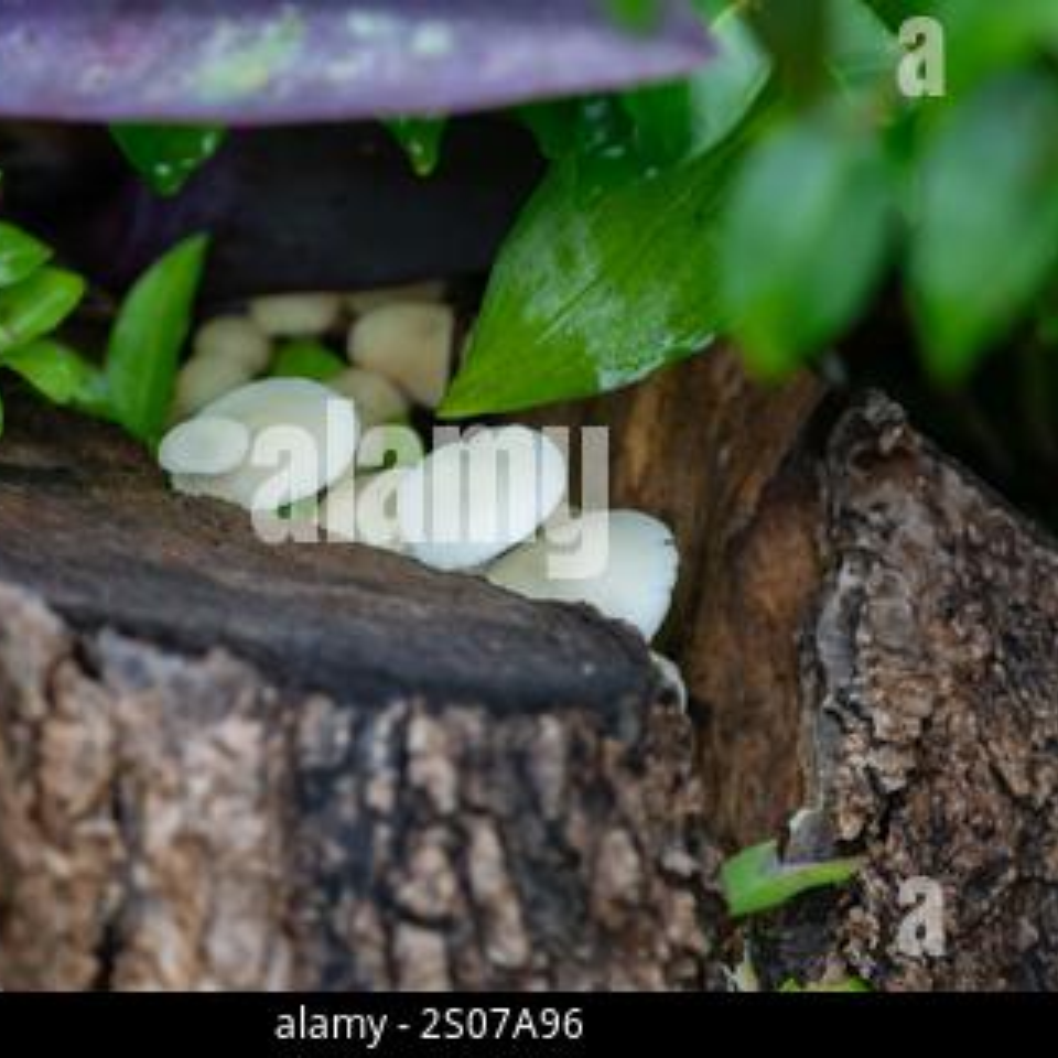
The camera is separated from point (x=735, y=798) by 31.1 inches.
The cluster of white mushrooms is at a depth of 32.7 inches.
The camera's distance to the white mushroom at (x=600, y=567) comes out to 30.7 inches.
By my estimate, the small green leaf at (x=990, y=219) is 21.9 inches from the camera.
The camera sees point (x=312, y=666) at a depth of 25.9 inches.
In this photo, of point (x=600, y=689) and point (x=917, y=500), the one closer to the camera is point (x=600, y=689).
